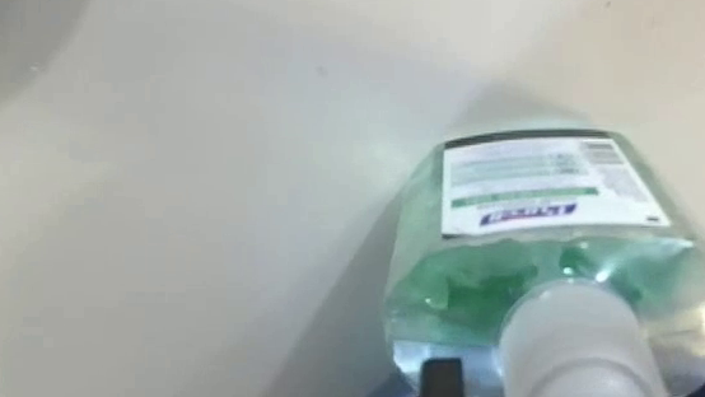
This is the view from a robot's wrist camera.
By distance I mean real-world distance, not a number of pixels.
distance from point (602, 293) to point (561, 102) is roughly 0.113 meters
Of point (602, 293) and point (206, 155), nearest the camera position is point (602, 293).
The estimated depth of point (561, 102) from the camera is 0.271 meters.
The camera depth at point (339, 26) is 0.272 meters.
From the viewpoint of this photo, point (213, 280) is 0.297 meters away.
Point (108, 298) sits 0.302 meters from the camera.
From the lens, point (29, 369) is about 0.312 meters away.
